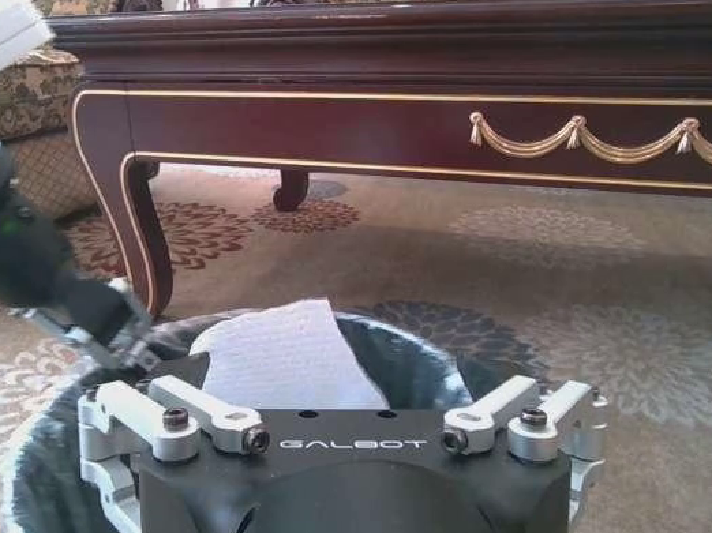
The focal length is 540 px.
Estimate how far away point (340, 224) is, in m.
1.443
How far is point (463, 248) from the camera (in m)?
1.258
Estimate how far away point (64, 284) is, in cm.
27.2
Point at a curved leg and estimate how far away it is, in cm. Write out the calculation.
Position in the image: (119, 179)
Edges: (90, 95), (167, 303)
Apparent size = sqrt((167 - 90)**2 + (303 - 95)**2) = 222 px
Physical size ~ 37.0 cm
Depth = focal length * physical size / apparent size = 540 * 37.0 / 222 = 90.0 cm
